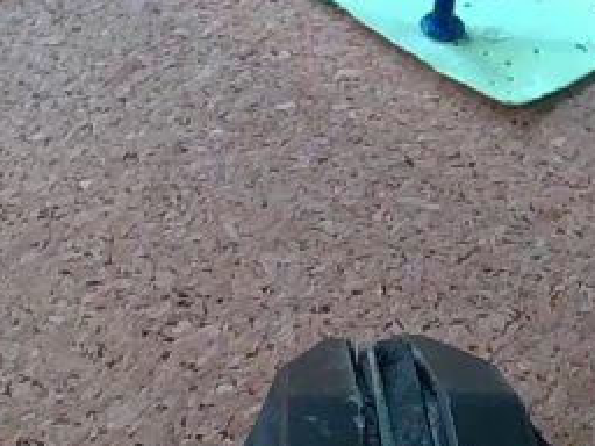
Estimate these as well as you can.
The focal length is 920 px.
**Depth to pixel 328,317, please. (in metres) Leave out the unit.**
0.118

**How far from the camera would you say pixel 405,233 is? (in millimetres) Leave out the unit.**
129

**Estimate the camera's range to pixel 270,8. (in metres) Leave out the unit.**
0.171

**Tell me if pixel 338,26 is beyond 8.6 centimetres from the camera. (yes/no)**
yes

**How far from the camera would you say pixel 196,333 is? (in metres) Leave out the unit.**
0.117

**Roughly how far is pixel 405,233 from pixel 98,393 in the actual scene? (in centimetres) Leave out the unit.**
4.8

